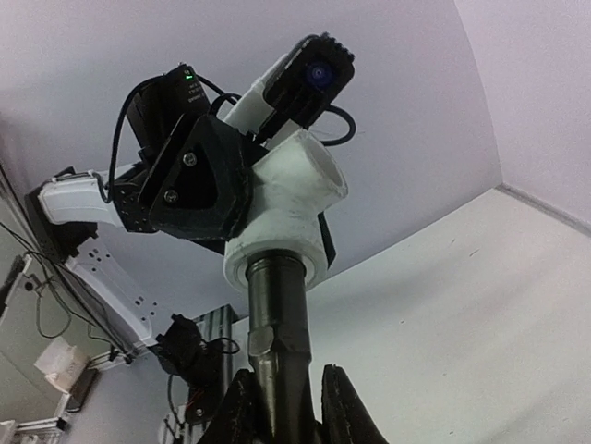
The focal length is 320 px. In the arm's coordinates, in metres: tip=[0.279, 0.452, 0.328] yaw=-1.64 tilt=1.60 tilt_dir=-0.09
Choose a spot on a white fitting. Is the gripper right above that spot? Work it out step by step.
White fitting: at (300, 182)
Where the gripper would land: (295, 381)
Gap right in the image ≈ 0.023 m
Gap up in the image ≈ 0.049 m
Image right, in the arm's axes = (cos(yaw), sin(yaw)) = (cos(-1.64), sin(-1.64)) = (-0.069, -0.998)
Image up, in the arm's axes = (-sin(yaw), cos(yaw)) = (0.998, -0.069)
Move = gap right × image right + gap up × image up = 0.023 × (-0.069, -0.998) + 0.049 × (0.998, -0.069) = (0.047, -0.026) m
Goal = tip + move = (0.279, 0.452) + (0.047, -0.026) = (0.326, 0.426) m
Distance to move = √(0.047² + (-0.026)²) = 0.054 m
Lined up (within 0.02 m)? 0.054 ≥ 0.02, so no
